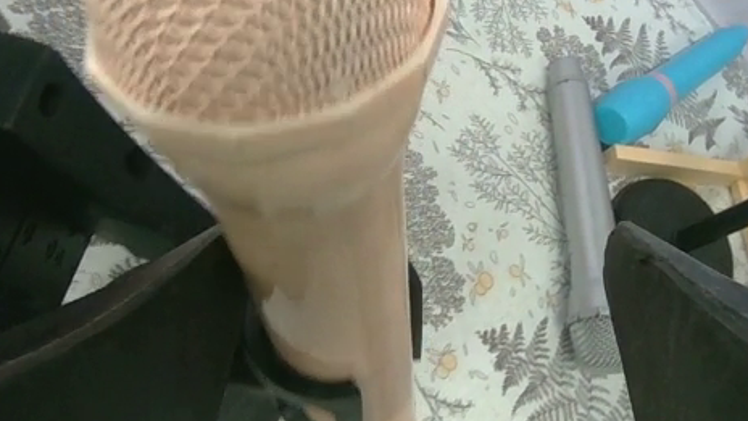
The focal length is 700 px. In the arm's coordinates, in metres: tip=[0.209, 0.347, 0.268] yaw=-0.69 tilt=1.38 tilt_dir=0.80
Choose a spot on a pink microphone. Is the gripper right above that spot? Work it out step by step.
Pink microphone: pixel (253, 33)
Where the gripper would land: (242, 406)
Error right in the image ≈ -0.046 m
Error up in the image ≈ -0.007 m (as if seen from straight overhead; perspective puts the point's pixel above the landing spot)
Image right, in the arm's axes = (cos(yaw), sin(yaw)) = (cos(-0.69), sin(-0.69)) = (0.771, -0.637)
Image up, in the arm's axes = (-sin(yaw), cos(yaw)) = (0.637, 0.771)
Move = error right × image right + error up × image up = -0.046 × (0.771, -0.637) + (-0.007) × (0.637, 0.771) = (-0.040, 0.024) m
Target = tip + move = (0.209, 0.347) + (-0.040, 0.024) = (0.169, 0.371) m
Distance to move = √((-0.040)² + 0.024²) = 0.047 m
Lined up (within 0.02 m)? 0.047 ≥ 0.02, so no
